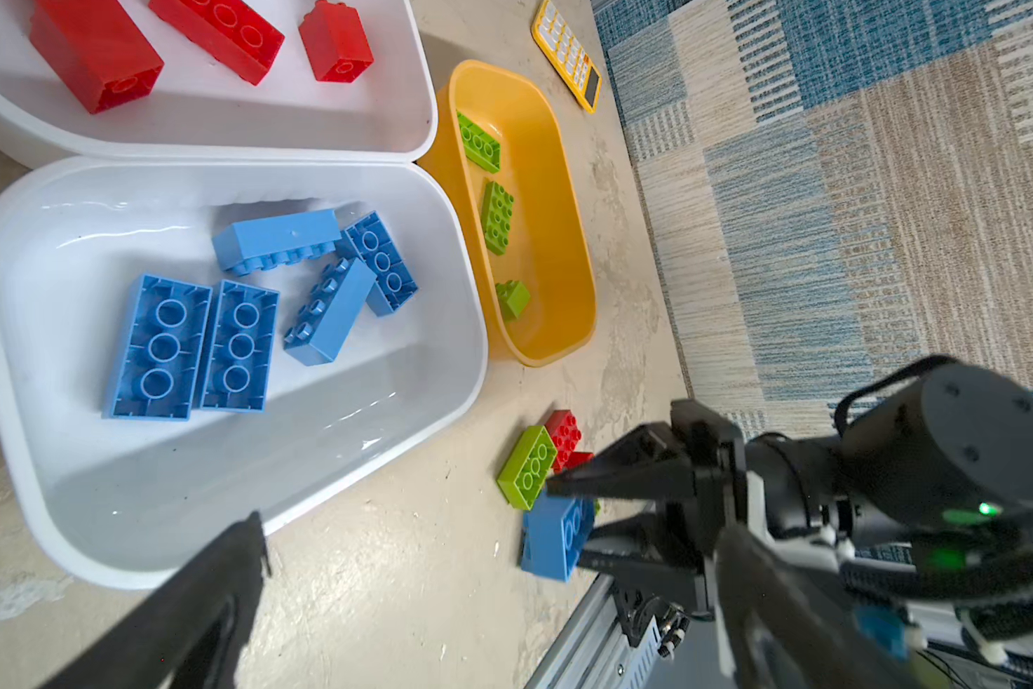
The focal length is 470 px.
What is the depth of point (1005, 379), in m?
0.21
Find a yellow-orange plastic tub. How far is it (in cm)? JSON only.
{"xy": [487, 93], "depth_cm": 44.2}
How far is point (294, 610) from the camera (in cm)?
27.2
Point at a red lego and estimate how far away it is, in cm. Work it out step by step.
Position in the image: (90, 41)
Edge pixels: (56, 72), (130, 17)
Span in pixels = sqrt((130 - 56)**2 + (72 - 17)**2) = 92 px
Real span ~ 4.2 cm
Depth = focal length * real span / span in pixels = 470 * 4.2 / 92 = 21.5 cm
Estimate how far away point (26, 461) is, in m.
0.16
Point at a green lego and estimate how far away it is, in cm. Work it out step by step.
Position in the image: (534, 452)
Edge pixels: (509, 502), (546, 431)
Span in pixels = sqrt((546 - 509)**2 + (502 - 431)**2) = 80 px
Real span ~ 7.0 cm
Depth = focal length * real span / span in pixels = 470 * 7.0 / 80 = 41.1 cm
